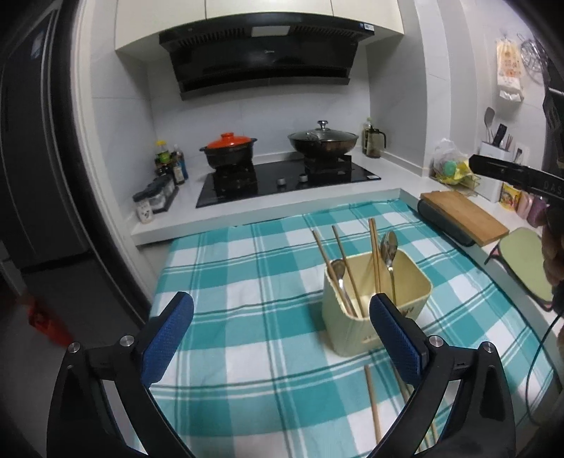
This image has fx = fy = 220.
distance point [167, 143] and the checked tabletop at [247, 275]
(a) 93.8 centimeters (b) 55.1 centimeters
a
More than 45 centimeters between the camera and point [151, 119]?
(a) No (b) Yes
b
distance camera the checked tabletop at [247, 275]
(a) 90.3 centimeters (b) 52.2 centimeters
b
